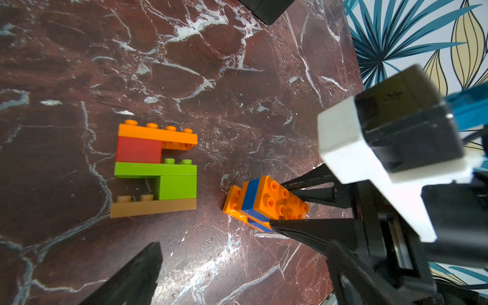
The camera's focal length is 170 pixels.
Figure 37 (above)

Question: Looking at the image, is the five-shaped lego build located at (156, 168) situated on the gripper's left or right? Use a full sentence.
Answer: To reach the five-shaped lego build located at (156, 168), the hand has to go left.

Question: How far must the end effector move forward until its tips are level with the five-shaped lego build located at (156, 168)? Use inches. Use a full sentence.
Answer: In the gripper's forward direction, the gap from the tips to the five-shaped lego build located at (156, 168) measures 2.4 inches.

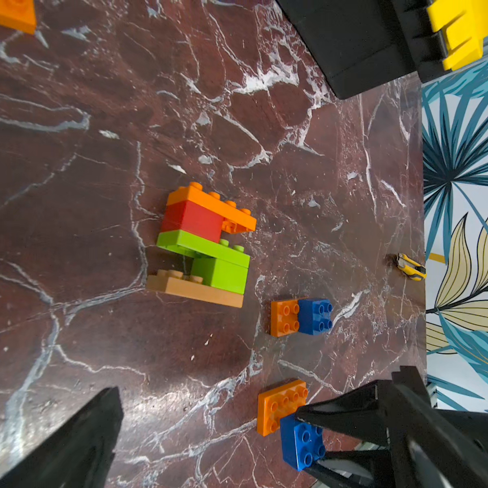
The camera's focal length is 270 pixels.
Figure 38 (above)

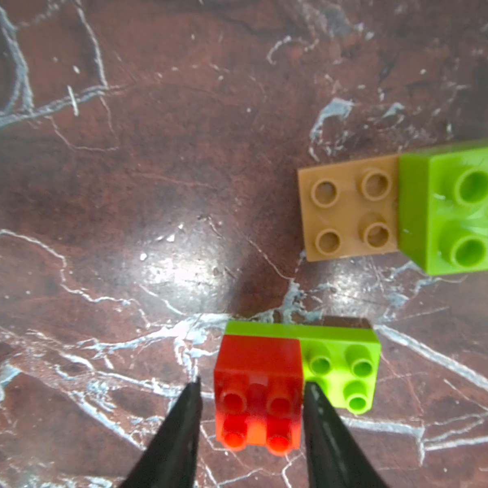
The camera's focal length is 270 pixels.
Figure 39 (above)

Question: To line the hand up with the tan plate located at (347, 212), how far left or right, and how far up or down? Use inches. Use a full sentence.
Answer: The lateral and vertical move bringing the gripper in line with the tan plate located at (347, 212) is 1.3 inches to the right and 2.1 inches up.

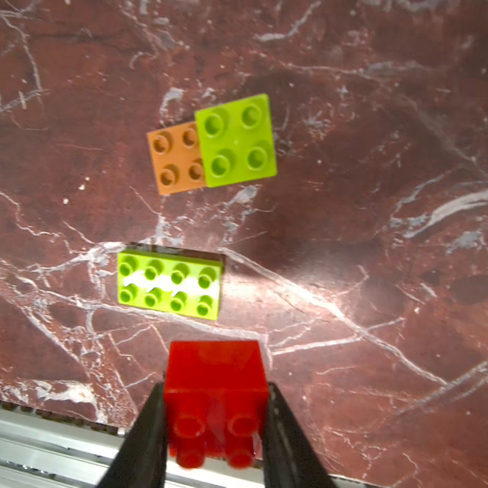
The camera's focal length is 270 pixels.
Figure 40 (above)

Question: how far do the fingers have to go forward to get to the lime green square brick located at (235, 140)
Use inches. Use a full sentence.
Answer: The approach depth from the fingertips to the lime green square brick located at (235, 140) is about 2.5 inches.

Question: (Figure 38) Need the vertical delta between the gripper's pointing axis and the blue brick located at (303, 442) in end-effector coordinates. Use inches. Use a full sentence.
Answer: In the wrist view, the vertical jog that puts the tool tip in line with the blue brick located at (303, 442) is 5.9 inches down.

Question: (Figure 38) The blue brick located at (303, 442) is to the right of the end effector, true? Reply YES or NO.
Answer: YES.

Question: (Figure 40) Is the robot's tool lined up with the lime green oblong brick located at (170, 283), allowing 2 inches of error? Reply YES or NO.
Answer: YES.

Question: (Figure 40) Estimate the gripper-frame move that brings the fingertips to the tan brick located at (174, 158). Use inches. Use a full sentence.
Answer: Expressed in the hand's own frame, the displacement to the tan brick located at (174, 158) is 0.9 inches to the left, 2.3 inches up and 3.4 inches forward.

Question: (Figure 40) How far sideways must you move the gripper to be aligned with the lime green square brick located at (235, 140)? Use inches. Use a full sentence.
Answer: The lateral offset of the lime green square brick located at (235, 140) from the gripper fingertips is 0.3 inches to the right.

